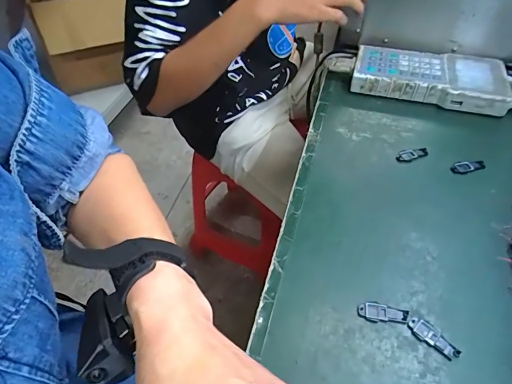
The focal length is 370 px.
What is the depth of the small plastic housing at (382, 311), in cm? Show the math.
Endpoints: (357, 308), (408, 319)
Actual span ≈ 4.4 cm
Span in the image = √((408 − 357)² + (319 − 308)²) = 52 px
Distance = focal length × actual span ÷ span in the image = 370 × 4.4 ÷ 52 = 31.3 cm
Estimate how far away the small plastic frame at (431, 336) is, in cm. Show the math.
Endpoints: (411, 318), (457, 357)
Actual span ≈ 4.8 cm
Span in the image = √((457 − 411)² + (357 − 318)²) = 60 px
Distance = focal length × actual span ÷ span in the image = 370 × 4.8 ÷ 60 = 29.6 cm
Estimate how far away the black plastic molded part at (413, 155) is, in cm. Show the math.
Endpoints: (395, 157), (428, 154)
Actual span ≈ 4.0 cm
Span in the image = √((428 − 395)² + (157 − 154)²) = 33 px
Distance = focal length × actual span ÷ span in the image = 370 × 4.0 ÷ 33 = 44.8 cm
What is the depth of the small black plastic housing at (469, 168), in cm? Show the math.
Endpoints: (450, 168), (485, 166)
Actual span ≈ 4.1 cm
Span in the image = √((485 − 450)² + (168 − 166)²) = 35 px
Distance = focal length × actual span ÷ span in the image = 370 × 4.1 ÷ 35 = 43.3 cm
